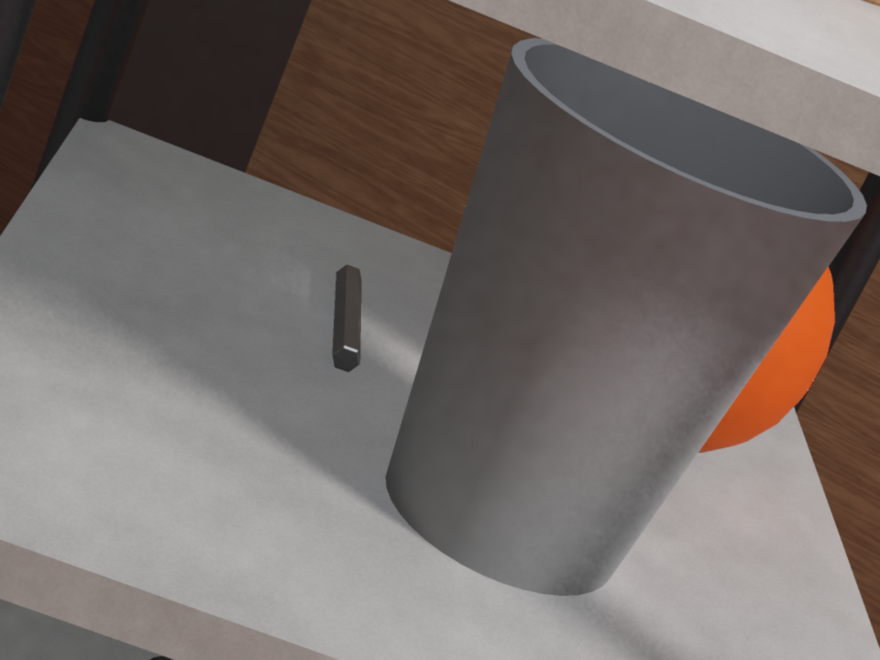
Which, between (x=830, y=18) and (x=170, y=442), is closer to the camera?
(x=830, y=18)

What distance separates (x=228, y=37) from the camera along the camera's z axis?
2625mm

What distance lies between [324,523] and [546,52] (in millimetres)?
115

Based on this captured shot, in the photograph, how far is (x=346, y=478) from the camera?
0.43m

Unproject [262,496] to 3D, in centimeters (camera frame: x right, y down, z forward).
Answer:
(-3.9, 3.6, 40.7)

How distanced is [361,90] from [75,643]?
259.4 centimetres

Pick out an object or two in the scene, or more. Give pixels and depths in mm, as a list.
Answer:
- cup (600,314): 381 mm

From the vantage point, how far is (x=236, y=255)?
519 mm

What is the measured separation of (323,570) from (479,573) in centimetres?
4.1

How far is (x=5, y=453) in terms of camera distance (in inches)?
15.03

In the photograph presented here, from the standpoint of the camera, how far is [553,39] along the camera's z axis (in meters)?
0.31

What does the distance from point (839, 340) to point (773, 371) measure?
2515mm

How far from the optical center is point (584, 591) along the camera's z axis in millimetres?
425

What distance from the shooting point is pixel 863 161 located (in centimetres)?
32.2

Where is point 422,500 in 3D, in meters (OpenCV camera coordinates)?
(-0.004, 0.038, 0.417)

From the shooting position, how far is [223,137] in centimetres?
269.1

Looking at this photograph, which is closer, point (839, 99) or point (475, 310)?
point (839, 99)

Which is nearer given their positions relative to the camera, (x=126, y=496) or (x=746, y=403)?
(x=126, y=496)
